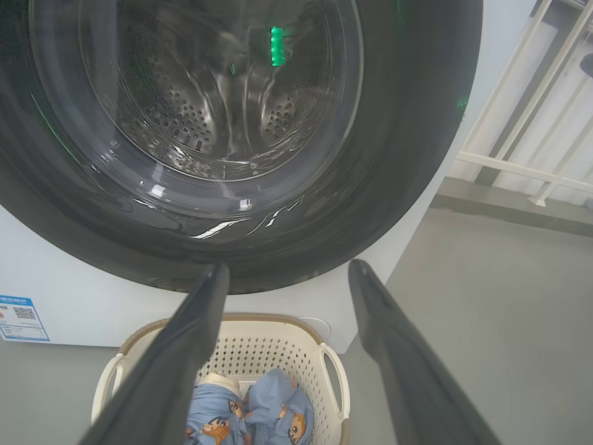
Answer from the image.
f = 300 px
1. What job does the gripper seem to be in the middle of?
Doing laundry at a washing machine
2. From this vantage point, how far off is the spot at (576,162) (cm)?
124.2
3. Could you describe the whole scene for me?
A front-loading washing machine with a large dark round door stands on a grey floor, and its metal drum shows through the glass. Below it is a cream-coloured laundry basket holding blue cartoon-print fabric, with two dark gripper fingers reaching in from the bottom of the view. White metal bars stand along the wall on the right.
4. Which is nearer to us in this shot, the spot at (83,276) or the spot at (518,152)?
spot at (83,276)
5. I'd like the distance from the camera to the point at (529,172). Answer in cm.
127.8
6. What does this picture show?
It shows a gripper in front of a washing machine, with a basket of blue printed laundry on the floor beneath it.
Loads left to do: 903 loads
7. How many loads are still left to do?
There are 903 loads left to do.
